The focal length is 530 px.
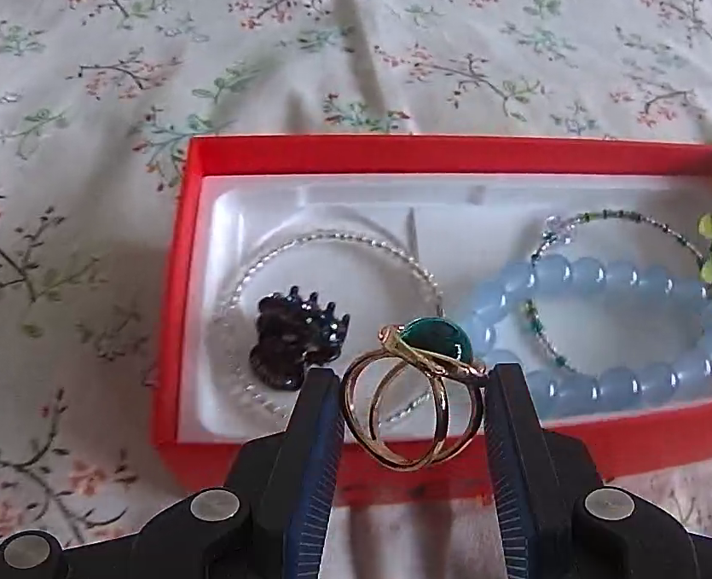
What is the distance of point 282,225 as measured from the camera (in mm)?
187

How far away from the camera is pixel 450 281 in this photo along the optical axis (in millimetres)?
181

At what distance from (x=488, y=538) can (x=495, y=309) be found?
68mm

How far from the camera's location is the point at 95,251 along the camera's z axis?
21.3cm

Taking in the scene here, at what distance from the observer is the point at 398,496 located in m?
0.176

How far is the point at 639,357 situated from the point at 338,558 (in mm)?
104

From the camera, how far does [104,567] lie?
0.240 feet

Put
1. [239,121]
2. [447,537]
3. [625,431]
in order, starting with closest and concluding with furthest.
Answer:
1. [625,431]
2. [447,537]
3. [239,121]

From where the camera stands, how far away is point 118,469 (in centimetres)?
17.6

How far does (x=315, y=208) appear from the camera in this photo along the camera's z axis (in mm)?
190

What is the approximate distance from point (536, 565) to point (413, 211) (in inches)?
5.28

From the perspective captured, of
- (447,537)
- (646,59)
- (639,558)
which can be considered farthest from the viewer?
(646,59)

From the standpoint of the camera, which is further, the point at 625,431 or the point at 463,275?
the point at 463,275

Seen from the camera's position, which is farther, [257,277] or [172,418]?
[257,277]

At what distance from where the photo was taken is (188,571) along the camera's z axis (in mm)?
69

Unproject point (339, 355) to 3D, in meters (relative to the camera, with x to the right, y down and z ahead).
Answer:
(-0.004, 0.017, 0.162)

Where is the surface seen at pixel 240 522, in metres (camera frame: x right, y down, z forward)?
(-0.015, 0.031, 0.078)

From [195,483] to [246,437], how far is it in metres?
0.018

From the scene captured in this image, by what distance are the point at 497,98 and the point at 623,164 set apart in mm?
100

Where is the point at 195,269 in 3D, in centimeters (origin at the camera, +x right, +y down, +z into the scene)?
(-4.4, -0.5, 16.9)

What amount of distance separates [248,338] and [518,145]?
9.8 cm

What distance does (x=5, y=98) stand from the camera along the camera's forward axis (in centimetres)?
26.0
